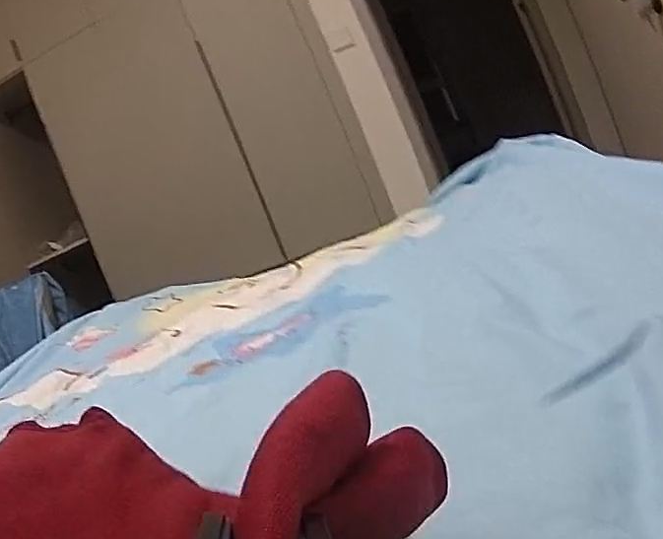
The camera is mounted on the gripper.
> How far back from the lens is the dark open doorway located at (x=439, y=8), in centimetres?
451.2 centimetres
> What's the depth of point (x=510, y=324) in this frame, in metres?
0.529 metres
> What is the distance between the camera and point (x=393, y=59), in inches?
122.1 inches
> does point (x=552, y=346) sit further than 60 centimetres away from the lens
no
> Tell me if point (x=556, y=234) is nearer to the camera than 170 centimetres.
yes
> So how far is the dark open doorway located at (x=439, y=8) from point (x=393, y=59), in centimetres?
167.3 centimetres
